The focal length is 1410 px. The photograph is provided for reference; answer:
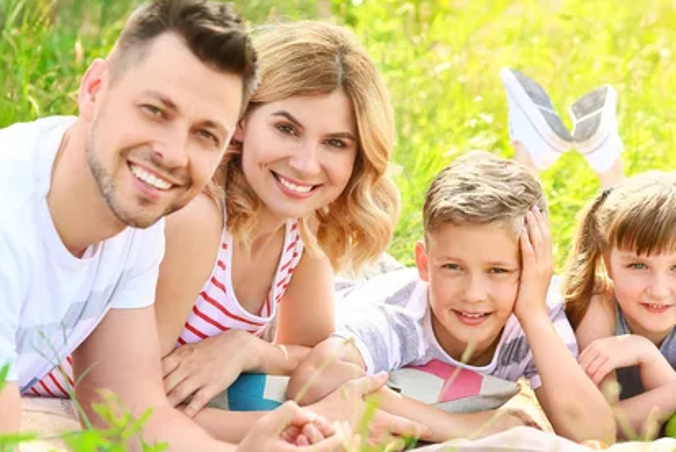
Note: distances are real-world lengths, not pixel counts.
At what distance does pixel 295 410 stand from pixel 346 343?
2.43ft

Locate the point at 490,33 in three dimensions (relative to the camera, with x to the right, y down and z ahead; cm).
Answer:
(70, -88, 647)

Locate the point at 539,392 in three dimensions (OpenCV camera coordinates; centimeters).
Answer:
(52, 43, 365)

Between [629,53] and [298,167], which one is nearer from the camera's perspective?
[298,167]

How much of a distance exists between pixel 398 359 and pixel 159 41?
4.20 ft

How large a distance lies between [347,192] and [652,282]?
830mm

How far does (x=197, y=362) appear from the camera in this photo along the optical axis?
3434 millimetres

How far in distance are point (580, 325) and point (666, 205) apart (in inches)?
16.6

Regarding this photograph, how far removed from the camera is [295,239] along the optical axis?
12.0 feet

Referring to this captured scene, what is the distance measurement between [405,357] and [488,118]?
1603mm

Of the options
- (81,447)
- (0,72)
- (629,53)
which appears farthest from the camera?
(629,53)

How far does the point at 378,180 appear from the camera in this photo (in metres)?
3.62

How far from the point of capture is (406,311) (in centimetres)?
374

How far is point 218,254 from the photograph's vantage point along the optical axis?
3.48 m

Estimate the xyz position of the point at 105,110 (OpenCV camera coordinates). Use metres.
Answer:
(-0.46, -0.23, 2.76)

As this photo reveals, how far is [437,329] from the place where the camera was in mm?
3725

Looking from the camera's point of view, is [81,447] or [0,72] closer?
[81,447]

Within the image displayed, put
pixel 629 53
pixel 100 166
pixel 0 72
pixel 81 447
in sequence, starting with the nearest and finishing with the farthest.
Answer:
pixel 81 447, pixel 100 166, pixel 0 72, pixel 629 53

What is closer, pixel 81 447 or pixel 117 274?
pixel 81 447

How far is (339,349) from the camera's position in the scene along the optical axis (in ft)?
11.5

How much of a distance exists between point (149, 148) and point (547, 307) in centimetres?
145

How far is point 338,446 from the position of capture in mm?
2787

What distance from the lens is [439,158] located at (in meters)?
5.20
